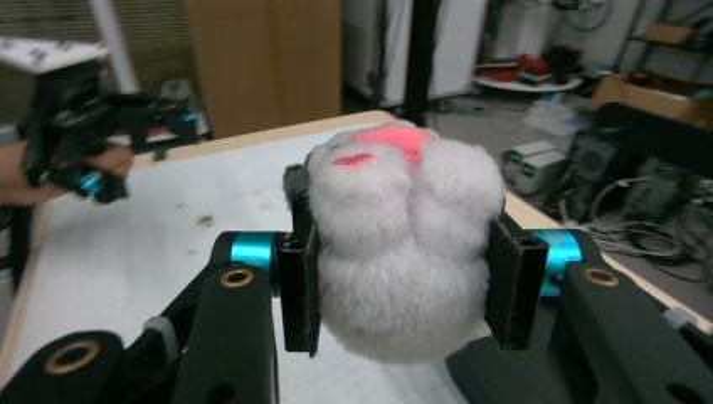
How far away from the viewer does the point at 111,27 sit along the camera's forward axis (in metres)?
1.93

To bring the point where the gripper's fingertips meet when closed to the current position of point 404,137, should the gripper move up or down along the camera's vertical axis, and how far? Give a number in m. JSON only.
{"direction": "up", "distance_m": 0.023}

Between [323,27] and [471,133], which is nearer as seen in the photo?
[323,27]

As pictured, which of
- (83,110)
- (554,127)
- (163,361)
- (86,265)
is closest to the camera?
(163,361)

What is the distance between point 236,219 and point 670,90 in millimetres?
2699

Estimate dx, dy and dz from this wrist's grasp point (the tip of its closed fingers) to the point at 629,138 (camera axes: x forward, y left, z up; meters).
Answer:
(0.125, -0.170, 0.047)

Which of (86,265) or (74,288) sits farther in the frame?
(86,265)

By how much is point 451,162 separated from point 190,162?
1.813 feet

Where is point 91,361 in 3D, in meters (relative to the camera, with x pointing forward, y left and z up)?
(0.050, 0.037, -0.022)

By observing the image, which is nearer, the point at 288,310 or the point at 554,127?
the point at 288,310

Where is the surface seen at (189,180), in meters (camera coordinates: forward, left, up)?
(0.516, 0.237, 0.029)

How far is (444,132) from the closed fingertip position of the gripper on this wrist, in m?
2.25

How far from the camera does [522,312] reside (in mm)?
78

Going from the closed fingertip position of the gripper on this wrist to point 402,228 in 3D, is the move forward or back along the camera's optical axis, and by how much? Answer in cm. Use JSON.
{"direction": "back", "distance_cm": 3.2}

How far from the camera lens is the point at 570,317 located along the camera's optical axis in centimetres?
6.6

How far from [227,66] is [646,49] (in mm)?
2795

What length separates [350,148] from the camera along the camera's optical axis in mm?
89

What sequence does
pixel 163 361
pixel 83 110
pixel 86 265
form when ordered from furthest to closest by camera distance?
pixel 86 265, pixel 83 110, pixel 163 361

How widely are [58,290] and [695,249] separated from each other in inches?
73.33

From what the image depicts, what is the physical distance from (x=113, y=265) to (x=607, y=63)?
3.48 m

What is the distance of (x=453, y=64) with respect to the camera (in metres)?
2.40

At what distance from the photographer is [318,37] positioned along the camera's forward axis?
1881 mm

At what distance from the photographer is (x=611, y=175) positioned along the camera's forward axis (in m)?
1.40

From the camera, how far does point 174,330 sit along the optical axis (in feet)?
0.22

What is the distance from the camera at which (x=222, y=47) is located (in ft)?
5.65

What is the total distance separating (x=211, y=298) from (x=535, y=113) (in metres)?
2.76

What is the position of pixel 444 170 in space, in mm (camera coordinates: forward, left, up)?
(84, -20, 7)
